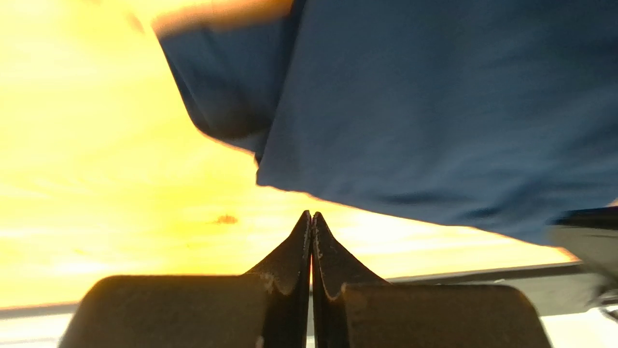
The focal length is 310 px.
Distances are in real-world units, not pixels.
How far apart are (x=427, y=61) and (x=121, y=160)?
19.0 cm

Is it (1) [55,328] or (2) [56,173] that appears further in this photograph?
(1) [55,328]

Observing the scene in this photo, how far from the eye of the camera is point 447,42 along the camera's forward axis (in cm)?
15.6

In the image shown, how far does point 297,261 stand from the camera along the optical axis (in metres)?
0.086

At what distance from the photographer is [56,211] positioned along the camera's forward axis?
22.4 cm

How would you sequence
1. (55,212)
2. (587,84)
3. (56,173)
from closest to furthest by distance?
(587,84) → (56,173) → (55,212)

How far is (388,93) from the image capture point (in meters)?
0.175

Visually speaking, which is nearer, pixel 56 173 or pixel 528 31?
pixel 528 31

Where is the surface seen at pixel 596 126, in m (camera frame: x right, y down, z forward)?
(0.183, -0.033, 0.201)

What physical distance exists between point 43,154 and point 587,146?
35.3 cm

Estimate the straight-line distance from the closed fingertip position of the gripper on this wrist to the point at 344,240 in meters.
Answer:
0.135

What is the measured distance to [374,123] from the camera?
18.9 centimetres

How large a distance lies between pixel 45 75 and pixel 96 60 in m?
0.029

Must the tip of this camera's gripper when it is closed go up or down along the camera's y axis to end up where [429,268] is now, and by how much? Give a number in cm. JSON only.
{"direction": "down", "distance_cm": 7.6}

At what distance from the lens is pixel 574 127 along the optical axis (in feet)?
0.657

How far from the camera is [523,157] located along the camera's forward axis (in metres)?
0.216

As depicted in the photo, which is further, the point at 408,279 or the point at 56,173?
the point at 408,279

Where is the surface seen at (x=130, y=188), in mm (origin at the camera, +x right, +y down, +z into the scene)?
(-125, 7, 213)

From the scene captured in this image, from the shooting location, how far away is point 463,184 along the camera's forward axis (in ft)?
0.762

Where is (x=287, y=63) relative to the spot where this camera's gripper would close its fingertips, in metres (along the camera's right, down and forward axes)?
(-0.012, -0.077, 0.009)

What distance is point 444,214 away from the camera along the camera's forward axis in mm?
254

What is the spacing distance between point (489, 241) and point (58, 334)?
485 millimetres

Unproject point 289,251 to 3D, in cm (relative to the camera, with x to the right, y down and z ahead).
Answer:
(-0.7, 2.2, 9.4)

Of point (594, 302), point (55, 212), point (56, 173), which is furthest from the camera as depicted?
point (594, 302)

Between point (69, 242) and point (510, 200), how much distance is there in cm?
35.6

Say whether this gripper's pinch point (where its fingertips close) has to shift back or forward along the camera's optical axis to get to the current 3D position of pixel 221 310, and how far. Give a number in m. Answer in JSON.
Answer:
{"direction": "back", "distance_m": 0.119}

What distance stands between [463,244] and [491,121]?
144 millimetres
